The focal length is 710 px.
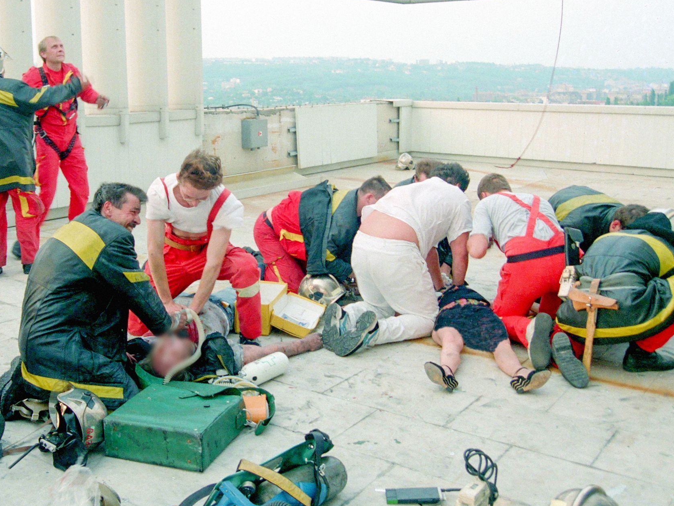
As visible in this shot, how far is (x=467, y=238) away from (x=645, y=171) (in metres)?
8.65

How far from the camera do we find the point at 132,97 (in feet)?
29.8

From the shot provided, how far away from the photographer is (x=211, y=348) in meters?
3.73

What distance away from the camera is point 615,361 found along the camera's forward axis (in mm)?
4224

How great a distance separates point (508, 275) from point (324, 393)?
1388mm

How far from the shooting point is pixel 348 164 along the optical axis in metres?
12.9

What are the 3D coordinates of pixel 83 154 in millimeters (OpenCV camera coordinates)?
(-2339, -907, 6537)

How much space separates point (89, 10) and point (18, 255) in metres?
3.38

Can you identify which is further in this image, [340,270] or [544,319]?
[340,270]

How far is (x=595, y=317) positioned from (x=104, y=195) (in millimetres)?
2608

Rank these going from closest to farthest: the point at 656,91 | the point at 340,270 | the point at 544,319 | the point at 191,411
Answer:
1. the point at 191,411
2. the point at 544,319
3. the point at 340,270
4. the point at 656,91

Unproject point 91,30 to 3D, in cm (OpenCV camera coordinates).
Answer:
(-286, -259, 825)

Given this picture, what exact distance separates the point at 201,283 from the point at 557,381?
2.08 metres

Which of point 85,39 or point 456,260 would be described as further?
point 85,39

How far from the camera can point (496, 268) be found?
641cm

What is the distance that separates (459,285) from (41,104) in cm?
369

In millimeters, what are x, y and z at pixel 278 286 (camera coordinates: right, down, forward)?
(-393, 224, 4754)

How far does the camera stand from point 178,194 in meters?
4.21

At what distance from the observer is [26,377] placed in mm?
3215

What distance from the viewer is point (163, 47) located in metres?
9.05

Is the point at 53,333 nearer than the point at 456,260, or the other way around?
the point at 53,333

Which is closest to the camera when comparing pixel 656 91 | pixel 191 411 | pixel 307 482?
pixel 307 482

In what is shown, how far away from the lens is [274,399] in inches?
143
